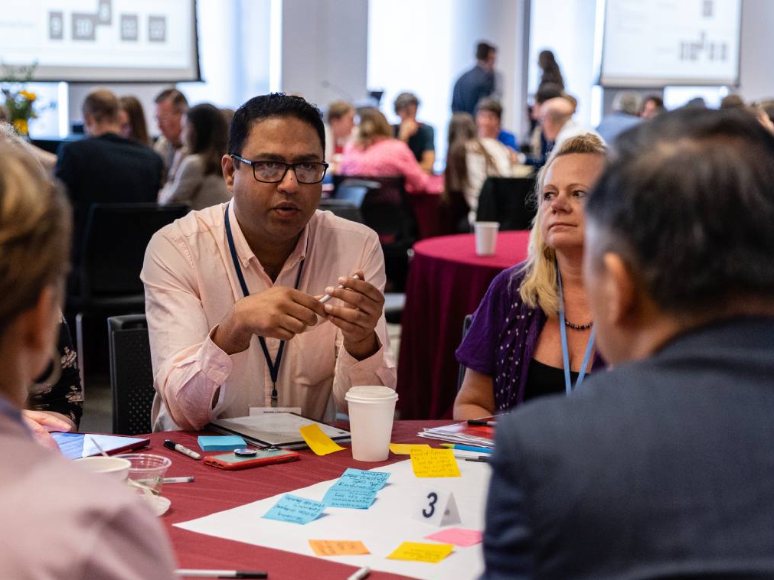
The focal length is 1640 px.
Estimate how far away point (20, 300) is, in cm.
138.2
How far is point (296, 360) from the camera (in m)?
2.434
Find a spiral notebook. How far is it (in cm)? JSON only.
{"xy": [275, 429], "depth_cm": 216.9}
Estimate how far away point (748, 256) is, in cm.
140.6
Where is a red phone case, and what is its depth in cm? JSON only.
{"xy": [249, 460], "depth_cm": 203.3}
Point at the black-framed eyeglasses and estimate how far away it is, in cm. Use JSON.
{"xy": [282, 167], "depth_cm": 239.0}
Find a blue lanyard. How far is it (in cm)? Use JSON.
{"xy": [262, 341], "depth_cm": 240.6}
